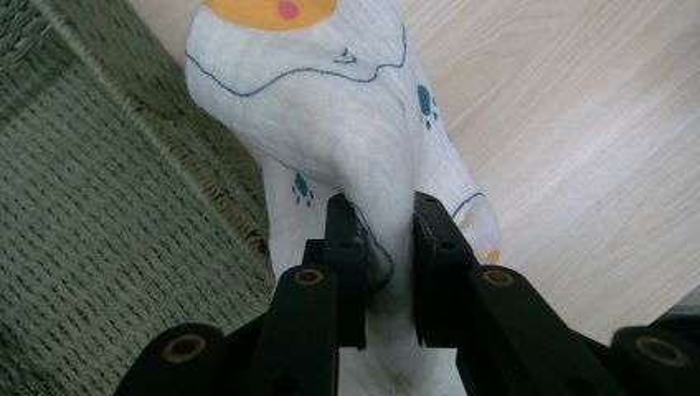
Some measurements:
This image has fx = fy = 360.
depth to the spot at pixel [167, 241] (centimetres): 28.9
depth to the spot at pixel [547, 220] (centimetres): 28.3
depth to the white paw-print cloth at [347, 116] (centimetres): 8.9
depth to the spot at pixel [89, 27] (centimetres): 18.7
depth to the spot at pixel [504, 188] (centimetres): 28.1
